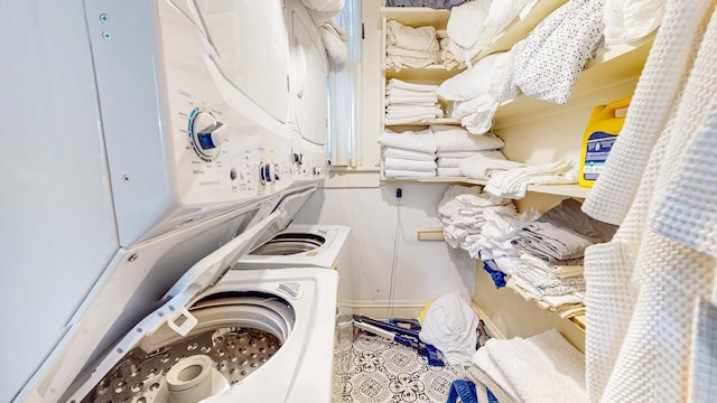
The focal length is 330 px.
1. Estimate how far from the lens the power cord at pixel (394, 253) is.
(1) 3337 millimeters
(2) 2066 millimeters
2
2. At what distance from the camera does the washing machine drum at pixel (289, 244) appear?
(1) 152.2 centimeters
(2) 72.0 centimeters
1
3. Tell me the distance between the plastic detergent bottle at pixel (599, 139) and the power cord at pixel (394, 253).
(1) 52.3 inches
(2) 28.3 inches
1
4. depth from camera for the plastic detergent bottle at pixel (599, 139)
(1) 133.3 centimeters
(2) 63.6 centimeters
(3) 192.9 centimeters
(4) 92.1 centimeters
4
